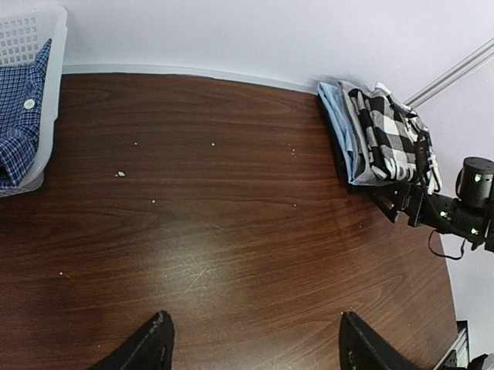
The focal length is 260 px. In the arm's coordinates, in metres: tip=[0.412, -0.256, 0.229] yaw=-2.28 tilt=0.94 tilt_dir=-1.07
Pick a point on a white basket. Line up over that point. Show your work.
White basket: pixel (54, 93)
Spot straight below the gripper: (173, 309)
Gap right in the picture ~ -0.165 m
Gap up in the picture ~ 0.174 m
Picture right, in the arm's axes = (cos(yaw), sin(yaw)) = (cos(-2.28), sin(-2.28)) = (-0.651, -0.759)
Picture up, in the arm's axes = (-sin(yaw), cos(yaw)) = (0.759, -0.651)
Move = gap right * picture right + gap up * picture up = -0.165 * (-0.651, -0.759) + 0.174 * (0.759, -0.651) = (0.239, 0.012) m
Goal = tip + move = (0.412, -0.256) + (0.239, 0.012) = (0.651, -0.244) m
Length of the move = sqrt(0.239**2 + 0.012**2) = 0.239 m
Lined up before moving (within 0.02 m)? 0.239 >= 0.02, so no
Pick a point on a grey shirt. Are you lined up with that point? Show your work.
Grey shirt: pixel (360, 148)
Spot straight below the gripper: (173, 309)
Gap right in the picture ~ 0.277 m
Gap up in the picture ~ 0.261 m
Picture right, in the arm's axes = (cos(yaw), sin(yaw)) = (cos(-2.28), sin(-2.28)) = (-0.651, -0.759)
Picture up, in the arm's axes = (-sin(yaw), cos(yaw)) = (0.759, -0.651)
Move = gap right * picture right + gap up * picture up = 0.277 * (-0.651, -0.759) + 0.261 * (0.759, -0.651) = (0.018, -0.380) m
Goal = tip + move = (0.412, -0.256) + (0.018, -0.380) = (0.430, -0.636) m
Length of the move = sqrt(0.018**2 + (-0.380)**2) = 0.380 m
Lined up (within 0.02 m)? 0.380 >= 0.02, so no
